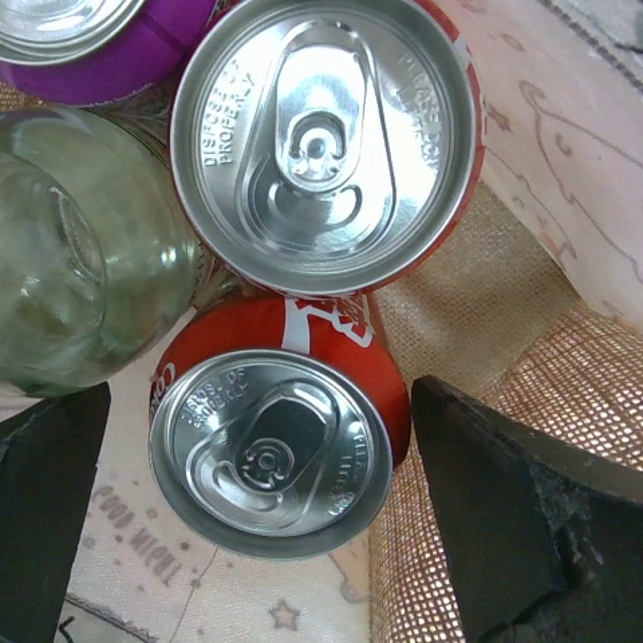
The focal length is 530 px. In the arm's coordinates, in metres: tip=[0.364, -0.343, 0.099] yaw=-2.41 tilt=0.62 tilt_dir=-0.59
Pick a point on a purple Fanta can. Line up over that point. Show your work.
Purple Fanta can: at (70, 52)
Where the gripper would land: (260, 389)
Error right in the image ~ -0.027 m
Error up in the image ~ 0.081 m
Image right, in the arm's axes = (cos(yaw), sin(yaw)) = (cos(-2.41), sin(-2.41)) = (-0.744, -0.668)
Image up, in the arm's axes = (-sin(yaw), cos(yaw)) = (0.668, -0.744)
Move = error right * image right + error up * image up = -0.027 * (-0.744, -0.668) + 0.081 * (0.668, -0.744) = (0.074, -0.042) m
New position = tip + move = (0.364, -0.343) + (0.074, -0.042) = (0.438, -0.385) m
Length of the move = sqrt(0.074**2 + (-0.042)**2) = 0.085 m
Lined up before the move (within 0.02 m)? 0.085 >= 0.02, so no
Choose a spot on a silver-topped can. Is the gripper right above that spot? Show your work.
Silver-topped can: at (326, 133)
Where the gripper would land: (260, 389)
Error right in the image ~ 0.020 m
Error up in the image ~ 0.066 m
Image right, in the arm's axes = (cos(yaw), sin(yaw)) = (cos(-2.41), sin(-2.41)) = (-0.744, -0.668)
Image up, in the arm's axes = (-sin(yaw), cos(yaw)) = (0.668, -0.744)
Move = error right * image right + error up * image up = 0.020 * (-0.744, -0.668) + 0.066 * (0.668, -0.744) = (0.029, -0.062) m
New position = tip + move = (0.364, -0.343) + (0.029, -0.062) = (0.393, -0.405) m
Length of the move = sqrt(0.029**2 + (-0.062)**2) = 0.068 m
Lined up (within 0.02 m)? 0.068 >= 0.02, so no
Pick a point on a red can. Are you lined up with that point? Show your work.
Red can: at (335, 331)
Where the gripper would land: (260, 389)
Error right in the image ~ 0.022 m
Error up in the image ~ 0.026 m
Image right, in the arm's axes = (cos(yaw), sin(yaw)) = (cos(-2.41), sin(-2.41)) = (-0.744, -0.668)
Image up, in the arm's axes = (-sin(yaw), cos(yaw)) = (0.668, -0.744)
Move = error right * image right + error up * image up = 0.022 * (-0.744, -0.668) + 0.026 * (0.668, -0.744) = (0.001, -0.034) m
New position = tip + move = (0.364, -0.343) + (0.001, -0.034) = (0.365, -0.377) m
Length of the move = sqrt(0.001**2 + (-0.034)**2) = 0.034 m
Lined up (within 0.02 m)? 0.034 >= 0.02, so no
